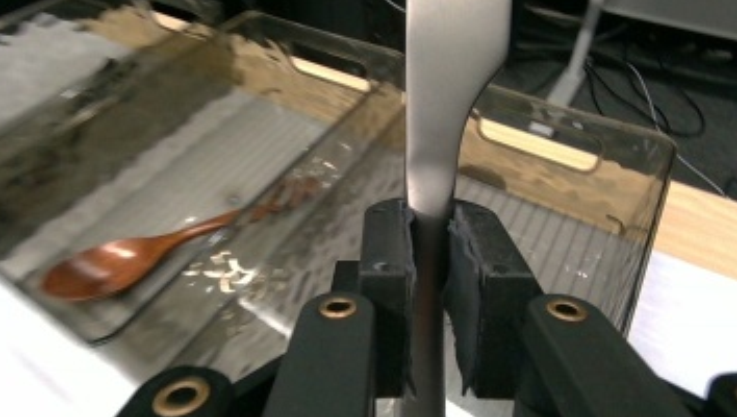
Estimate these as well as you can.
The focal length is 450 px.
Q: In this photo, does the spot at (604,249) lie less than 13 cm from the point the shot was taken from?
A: no
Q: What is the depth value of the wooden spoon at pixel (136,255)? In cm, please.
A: roughly 29.5 cm
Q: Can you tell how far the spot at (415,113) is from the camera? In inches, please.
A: roughly 3.6 in
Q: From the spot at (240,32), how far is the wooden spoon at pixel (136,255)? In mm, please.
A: roughly 215 mm
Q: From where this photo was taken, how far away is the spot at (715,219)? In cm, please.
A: roughly 33.0 cm
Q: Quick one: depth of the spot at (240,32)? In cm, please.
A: roughly 39.8 cm
